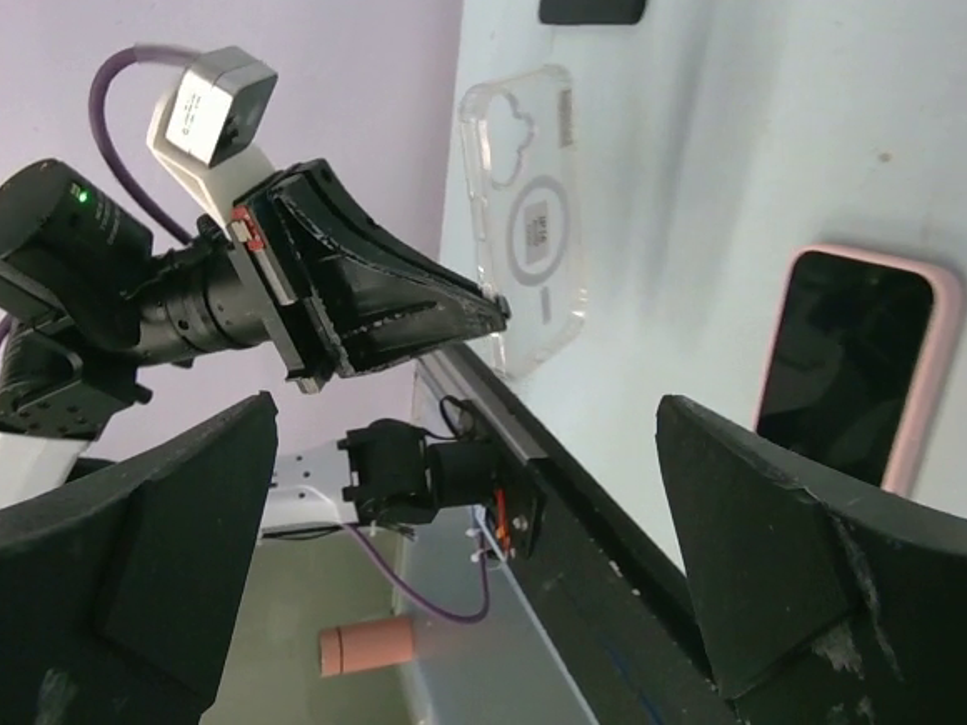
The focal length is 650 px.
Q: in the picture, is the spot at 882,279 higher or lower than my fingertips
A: higher
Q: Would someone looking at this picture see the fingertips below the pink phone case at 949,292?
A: yes
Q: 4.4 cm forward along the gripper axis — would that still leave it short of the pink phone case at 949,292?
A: yes
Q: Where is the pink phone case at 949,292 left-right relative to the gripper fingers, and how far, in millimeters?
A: 173 right
